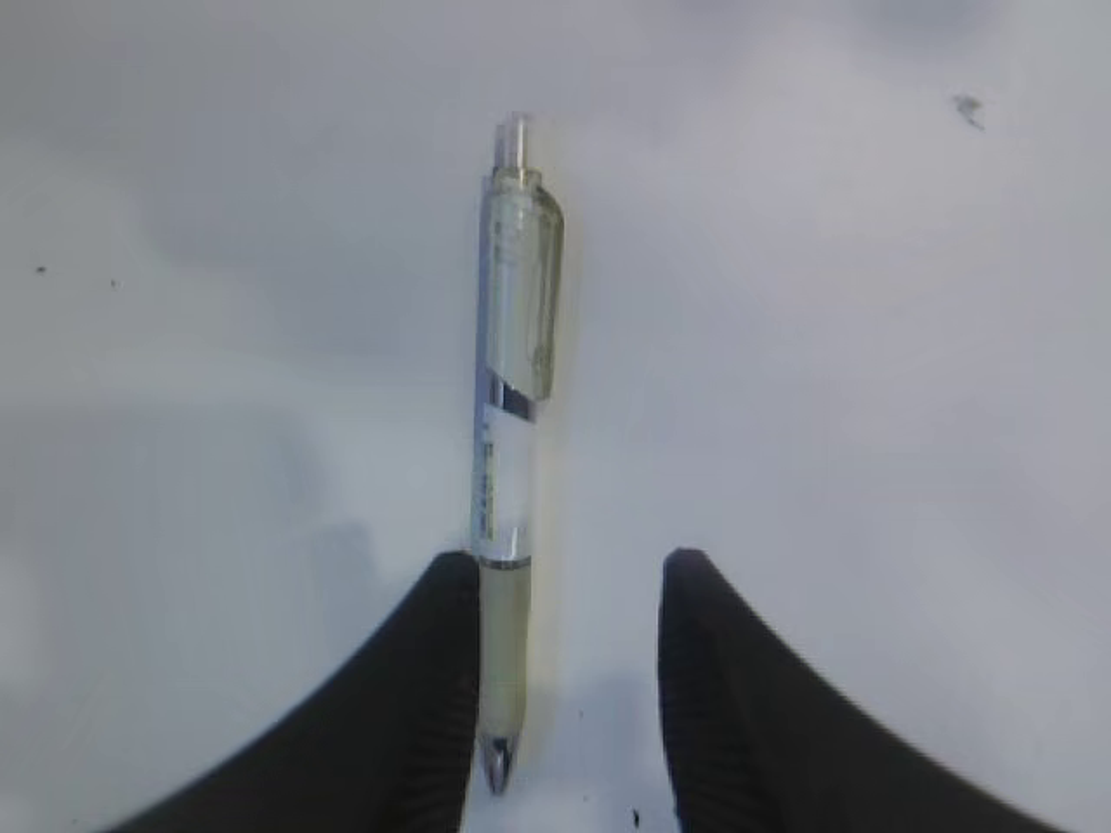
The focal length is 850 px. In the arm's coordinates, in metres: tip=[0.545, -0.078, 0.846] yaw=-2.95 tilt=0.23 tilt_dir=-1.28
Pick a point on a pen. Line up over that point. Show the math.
Pen: pixel (507, 453)
Where the gripper would land: (575, 486)
Offset right in the picture ≈ -0.015 m
Offset up in the picture ≈ 0.009 m
Picture right, in the arm's axes = (cos(yaw), sin(yaw)) = (cos(-2.95), sin(-2.95)) = (-0.982, -0.190)
Picture up, in the arm's axes = (-sin(yaw), cos(yaw)) = (0.190, -0.982)
Move = offset right * picture right + offset up * picture up = -0.015 * (-0.982, -0.190) + 0.009 * (0.190, -0.982) = (0.016, -0.006) m
New position = tip + move = (0.545, -0.078) + (0.016, -0.006) = (0.561, -0.084) m
Distance to move = sqrt(0.016^2 + (-0.006)^2) = 0.017 m
Lined up before the move (within 0.02 m)? 0.017 < 0.02, so yes
